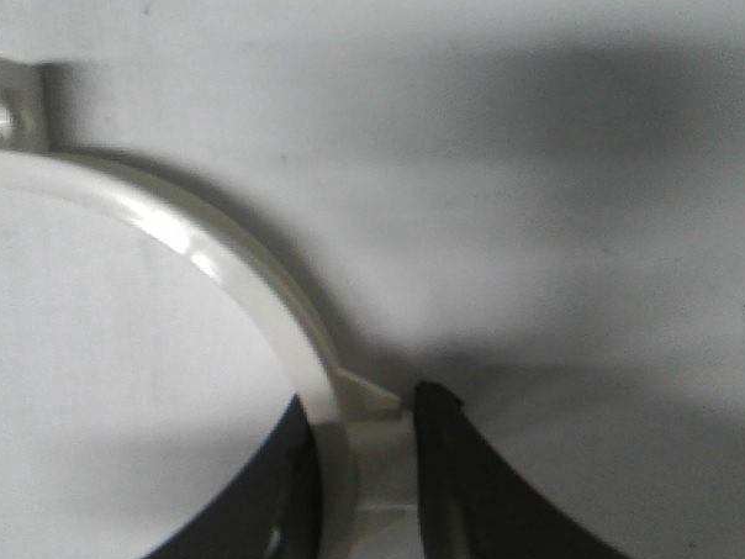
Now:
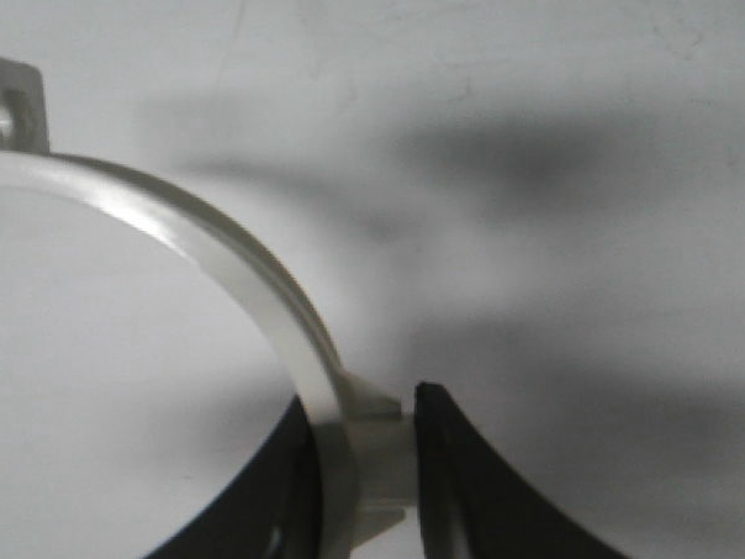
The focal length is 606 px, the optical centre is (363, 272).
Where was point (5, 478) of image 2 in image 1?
out of view
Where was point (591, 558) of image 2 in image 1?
on the gripper
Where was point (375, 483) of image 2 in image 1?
moved
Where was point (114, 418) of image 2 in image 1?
out of view
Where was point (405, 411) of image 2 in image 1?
on the gripper
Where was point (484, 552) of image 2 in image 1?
on the gripper
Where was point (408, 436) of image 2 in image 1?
on the gripper
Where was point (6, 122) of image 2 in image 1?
moved
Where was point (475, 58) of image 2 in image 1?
out of view
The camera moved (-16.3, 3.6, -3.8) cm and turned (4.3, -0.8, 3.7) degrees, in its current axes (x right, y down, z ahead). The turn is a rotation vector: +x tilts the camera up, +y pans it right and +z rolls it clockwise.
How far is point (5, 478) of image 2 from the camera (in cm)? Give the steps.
Same point in image 1: out of view, so can't triangulate
Depth: about 17.4 cm
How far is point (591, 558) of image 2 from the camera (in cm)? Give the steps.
Same point in image 1: it moves with the camera, so can't triangulate
Depth: about 6.3 cm
